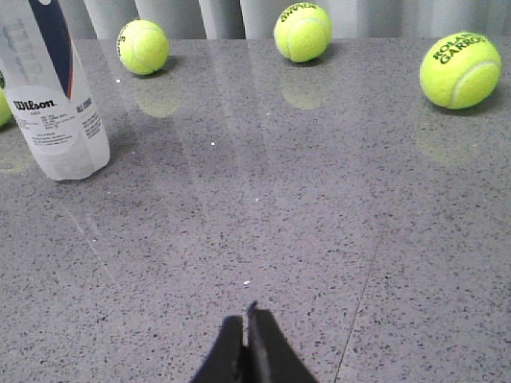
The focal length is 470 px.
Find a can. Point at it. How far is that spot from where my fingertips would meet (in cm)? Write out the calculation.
Where the fingertips would meet: pixel (249, 347), depth ~ 11.7 cm
Can: pixel (46, 91), depth ~ 39.4 cm
Ahead = object depth - fingertip depth = 39.4 - 11.7 = 27.7 cm
Right of the fingertips ~ -16.7 cm
Down from the fingertips ~ -13.9 cm
Distance = sqrt(ahead**2 + right**2 + down**2) = sqrt(27.7**2 + (-16.7)**2 + (-13.9)**2) = 35.2 cm
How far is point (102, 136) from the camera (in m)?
0.46
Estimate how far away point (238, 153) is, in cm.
45.1
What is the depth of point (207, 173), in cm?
43.4
